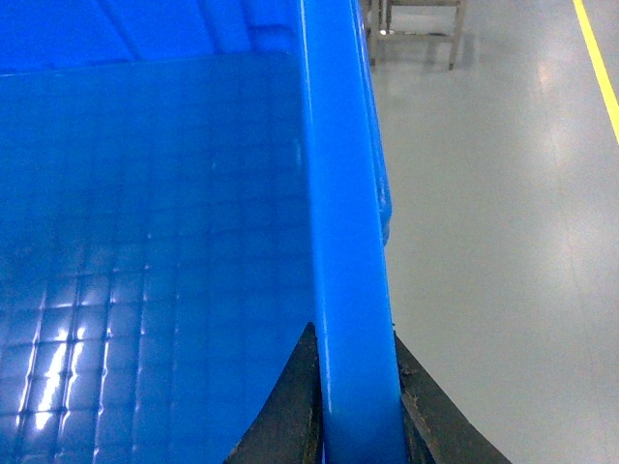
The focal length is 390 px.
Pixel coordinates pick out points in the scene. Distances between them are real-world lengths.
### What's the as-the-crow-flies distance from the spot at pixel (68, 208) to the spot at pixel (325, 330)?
10.3 inches

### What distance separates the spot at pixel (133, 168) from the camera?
10.1 inches

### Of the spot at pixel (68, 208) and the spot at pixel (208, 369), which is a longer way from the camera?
the spot at pixel (68, 208)

